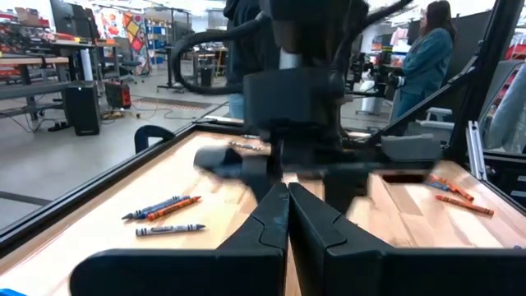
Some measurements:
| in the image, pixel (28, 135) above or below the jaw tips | Above. |
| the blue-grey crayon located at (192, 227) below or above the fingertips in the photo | Below. |
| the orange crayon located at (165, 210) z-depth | 407 millimetres. |
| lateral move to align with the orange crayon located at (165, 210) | Left by 163 millimetres. |
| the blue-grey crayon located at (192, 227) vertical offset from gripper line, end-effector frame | Down by 176 millimetres. |
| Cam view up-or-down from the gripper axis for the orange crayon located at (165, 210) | Down. |
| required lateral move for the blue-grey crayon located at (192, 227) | Left. |
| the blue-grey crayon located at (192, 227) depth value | 377 millimetres. |
